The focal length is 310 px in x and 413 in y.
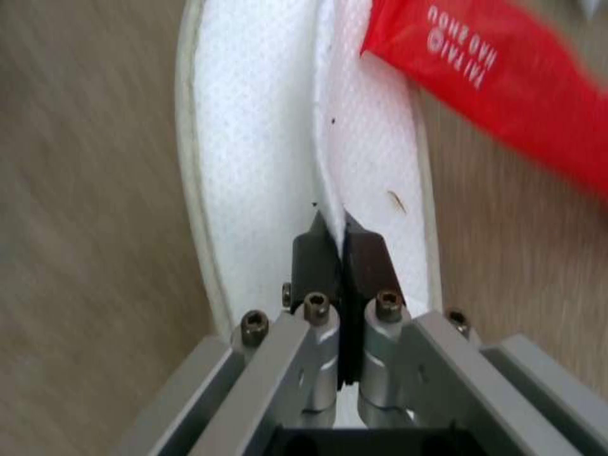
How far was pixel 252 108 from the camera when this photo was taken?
152 mm

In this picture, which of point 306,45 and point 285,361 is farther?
point 306,45

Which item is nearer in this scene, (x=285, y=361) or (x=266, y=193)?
(x=285, y=361)

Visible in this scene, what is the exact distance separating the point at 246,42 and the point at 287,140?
1.64 inches

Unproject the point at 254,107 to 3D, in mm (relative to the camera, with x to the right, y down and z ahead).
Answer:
(-25, -44, 152)

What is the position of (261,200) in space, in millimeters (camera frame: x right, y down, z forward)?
(-22, -10, 152)

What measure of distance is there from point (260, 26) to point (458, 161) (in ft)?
0.432

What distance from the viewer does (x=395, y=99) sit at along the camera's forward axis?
0.551 ft

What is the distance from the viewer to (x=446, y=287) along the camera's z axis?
0.185 m

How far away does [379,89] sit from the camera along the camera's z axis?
165mm

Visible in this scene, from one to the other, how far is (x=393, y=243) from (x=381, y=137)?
4.3 centimetres

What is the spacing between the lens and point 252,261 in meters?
0.150

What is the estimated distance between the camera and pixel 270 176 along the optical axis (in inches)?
5.98

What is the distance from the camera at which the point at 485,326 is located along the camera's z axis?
180mm

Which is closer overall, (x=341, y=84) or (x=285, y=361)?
(x=285, y=361)

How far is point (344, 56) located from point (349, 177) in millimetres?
46

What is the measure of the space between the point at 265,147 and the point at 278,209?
0.024 m

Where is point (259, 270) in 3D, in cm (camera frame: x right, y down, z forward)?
(-2.2, 1.6, 14.9)

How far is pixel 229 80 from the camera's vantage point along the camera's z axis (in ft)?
0.496

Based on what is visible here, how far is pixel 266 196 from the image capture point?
15.2 centimetres

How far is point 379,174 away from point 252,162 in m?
0.066
